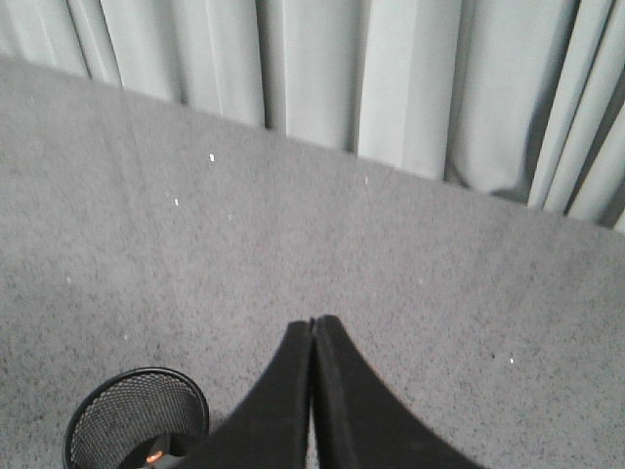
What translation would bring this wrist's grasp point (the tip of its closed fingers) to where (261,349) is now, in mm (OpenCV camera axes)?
(-54, 88, 343)

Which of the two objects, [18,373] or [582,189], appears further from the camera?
[582,189]

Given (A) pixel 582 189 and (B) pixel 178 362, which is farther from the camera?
(A) pixel 582 189

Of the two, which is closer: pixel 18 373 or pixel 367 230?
pixel 18 373

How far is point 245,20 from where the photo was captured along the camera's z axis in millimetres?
655

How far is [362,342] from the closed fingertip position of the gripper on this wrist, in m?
0.366

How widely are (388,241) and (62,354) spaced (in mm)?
361

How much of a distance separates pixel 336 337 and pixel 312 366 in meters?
0.011

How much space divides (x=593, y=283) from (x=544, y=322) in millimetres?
94

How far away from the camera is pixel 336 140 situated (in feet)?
2.392

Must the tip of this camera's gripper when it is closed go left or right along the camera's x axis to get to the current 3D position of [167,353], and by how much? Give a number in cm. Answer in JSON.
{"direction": "left", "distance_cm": 14.1}

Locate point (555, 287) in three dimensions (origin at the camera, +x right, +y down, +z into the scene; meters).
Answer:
(0.265, 0.070, 0.535)

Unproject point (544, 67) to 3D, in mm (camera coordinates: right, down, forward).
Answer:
(267, -183, 564)

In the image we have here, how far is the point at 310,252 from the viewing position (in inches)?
22.02

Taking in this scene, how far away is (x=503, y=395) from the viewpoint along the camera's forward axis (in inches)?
17.18

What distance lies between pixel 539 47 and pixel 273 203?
36.4 centimetres

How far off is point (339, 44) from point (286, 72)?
0.289 ft

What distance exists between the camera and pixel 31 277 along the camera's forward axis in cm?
51.2

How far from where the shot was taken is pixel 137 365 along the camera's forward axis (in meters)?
0.441

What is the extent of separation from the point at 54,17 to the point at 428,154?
62.7 centimetres

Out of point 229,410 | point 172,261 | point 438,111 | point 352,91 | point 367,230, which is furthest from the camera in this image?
point 352,91

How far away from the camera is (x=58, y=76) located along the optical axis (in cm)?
83.9

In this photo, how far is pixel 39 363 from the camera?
43.8 centimetres

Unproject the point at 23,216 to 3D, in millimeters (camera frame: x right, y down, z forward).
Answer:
(-352, -9, 581)

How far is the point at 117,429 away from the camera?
359 mm

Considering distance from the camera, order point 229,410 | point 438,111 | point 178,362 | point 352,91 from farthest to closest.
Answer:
point 352,91
point 438,111
point 178,362
point 229,410

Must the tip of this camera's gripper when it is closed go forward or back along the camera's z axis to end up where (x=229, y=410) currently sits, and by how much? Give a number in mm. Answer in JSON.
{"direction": "forward", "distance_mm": 296}
